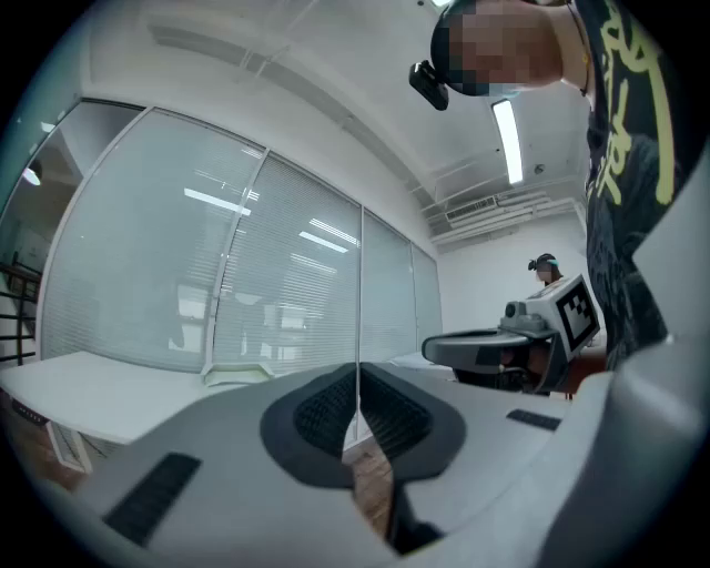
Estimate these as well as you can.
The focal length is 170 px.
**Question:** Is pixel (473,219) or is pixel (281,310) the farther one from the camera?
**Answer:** pixel (473,219)

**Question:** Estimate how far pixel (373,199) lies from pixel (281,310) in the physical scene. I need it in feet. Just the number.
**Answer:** 4.6

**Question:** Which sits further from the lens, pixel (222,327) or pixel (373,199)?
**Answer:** pixel (373,199)

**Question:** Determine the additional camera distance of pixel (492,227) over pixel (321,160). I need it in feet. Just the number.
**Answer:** 2.9

